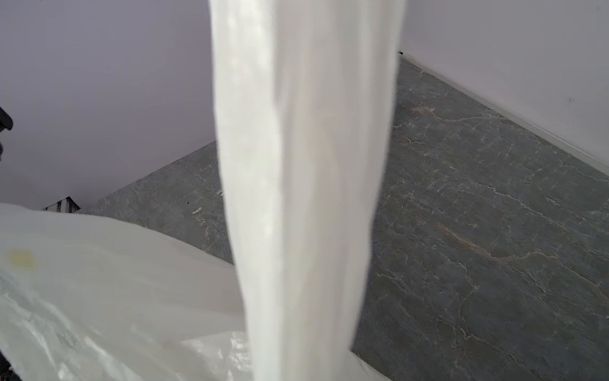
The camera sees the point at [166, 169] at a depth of 697 millimeters.
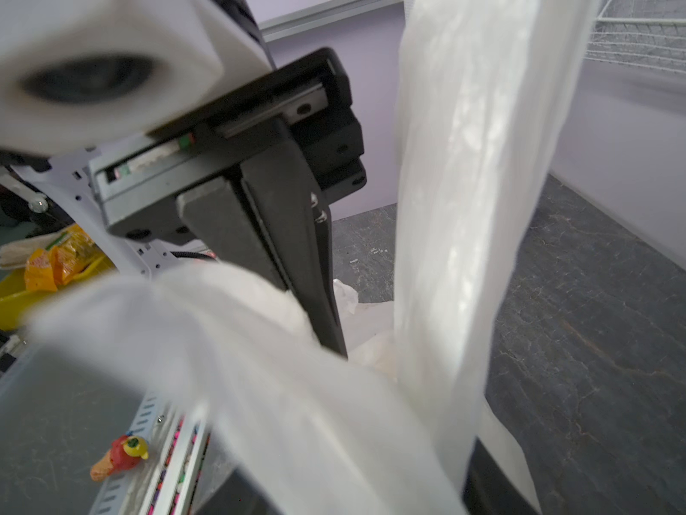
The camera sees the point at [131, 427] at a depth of 478 millimeters.
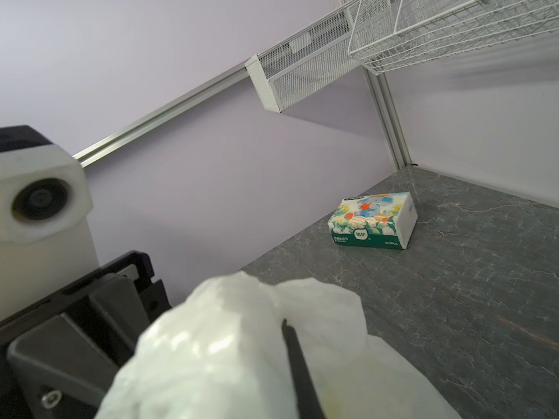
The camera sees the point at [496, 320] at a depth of 324 millimeters.
